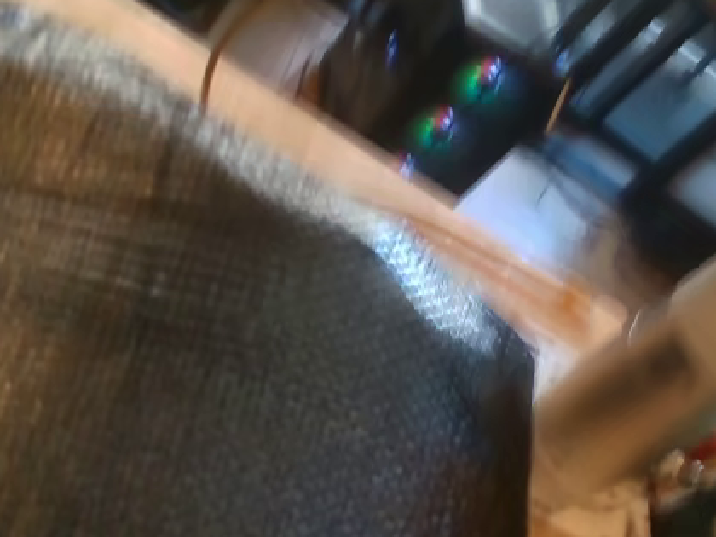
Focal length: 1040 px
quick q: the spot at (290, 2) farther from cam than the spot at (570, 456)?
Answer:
Yes
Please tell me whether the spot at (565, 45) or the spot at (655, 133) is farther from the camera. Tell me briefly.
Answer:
Looks like the spot at (655, 133).
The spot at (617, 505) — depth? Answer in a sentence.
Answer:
Its depth is about 77 centimetres.
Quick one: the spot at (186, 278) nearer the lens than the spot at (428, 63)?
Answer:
Yes
